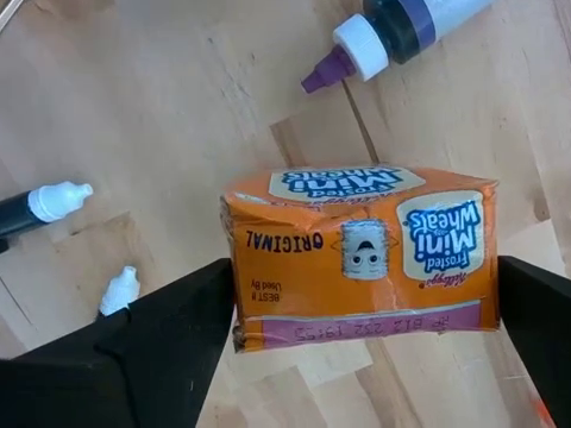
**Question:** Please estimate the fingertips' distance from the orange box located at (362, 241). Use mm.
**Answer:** 23 millimetres

